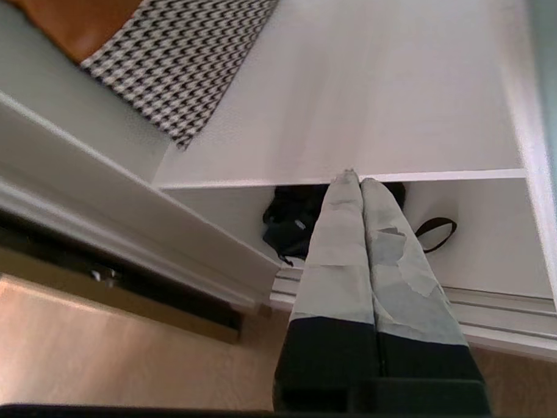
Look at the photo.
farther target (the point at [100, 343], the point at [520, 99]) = The point at [100, 343]
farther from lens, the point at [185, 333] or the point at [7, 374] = The point at [7, 374]
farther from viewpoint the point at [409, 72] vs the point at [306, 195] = The point at [306, 195]
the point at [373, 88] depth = 56.9 centimetres
